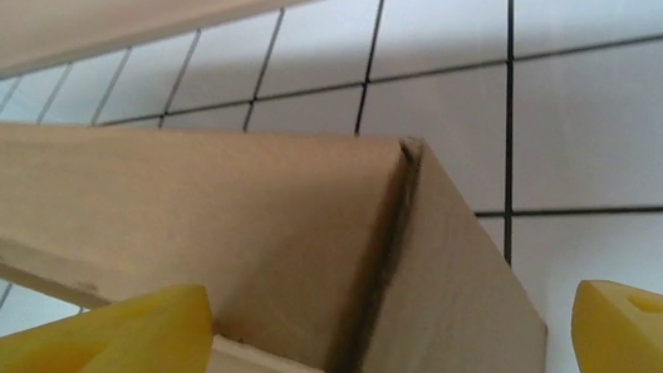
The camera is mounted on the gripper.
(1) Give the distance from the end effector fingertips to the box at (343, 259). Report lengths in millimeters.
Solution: 13 mm
